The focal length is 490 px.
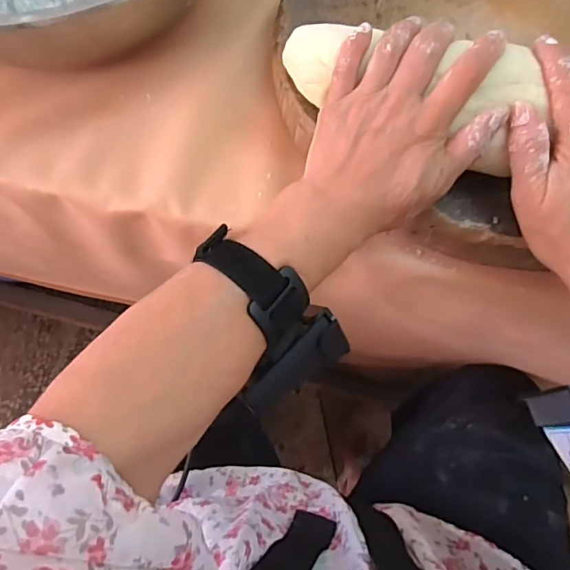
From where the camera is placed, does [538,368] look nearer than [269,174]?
No

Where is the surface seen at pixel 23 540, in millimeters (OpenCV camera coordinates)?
(-85, 81, 158)

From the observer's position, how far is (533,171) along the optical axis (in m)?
0.292

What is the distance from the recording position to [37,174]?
0.373 meters

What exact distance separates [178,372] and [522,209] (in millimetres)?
219

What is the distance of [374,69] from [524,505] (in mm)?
396

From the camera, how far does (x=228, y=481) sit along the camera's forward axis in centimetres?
45.3

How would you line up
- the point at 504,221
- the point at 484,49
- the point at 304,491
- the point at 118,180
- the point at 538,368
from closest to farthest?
the point at 484,49, the point at 504,221, the point at 118,180, the point at 304,491, the point at 538,368

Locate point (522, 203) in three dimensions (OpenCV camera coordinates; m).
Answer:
(0.136, -0.051, 0.302)

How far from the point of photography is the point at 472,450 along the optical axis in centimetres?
51.4

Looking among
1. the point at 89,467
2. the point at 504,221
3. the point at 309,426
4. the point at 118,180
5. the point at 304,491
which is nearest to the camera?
the point at 89,467

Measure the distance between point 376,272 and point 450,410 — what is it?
0.257m

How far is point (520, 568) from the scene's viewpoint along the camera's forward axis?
43.4cm

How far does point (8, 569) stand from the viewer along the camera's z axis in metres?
0.153

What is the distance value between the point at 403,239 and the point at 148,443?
22.6cm

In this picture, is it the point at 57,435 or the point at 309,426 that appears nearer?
the point at 57,435

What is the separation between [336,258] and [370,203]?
0.127ft

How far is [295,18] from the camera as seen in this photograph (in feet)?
1.263

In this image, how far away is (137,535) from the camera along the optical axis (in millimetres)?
179

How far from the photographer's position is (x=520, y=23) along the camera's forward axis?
0.387m

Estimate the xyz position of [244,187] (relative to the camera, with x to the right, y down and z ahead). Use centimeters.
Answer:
(-3.3, -7.8, 37.4)

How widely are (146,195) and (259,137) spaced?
103mm

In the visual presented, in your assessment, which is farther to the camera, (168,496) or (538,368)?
(538,368)
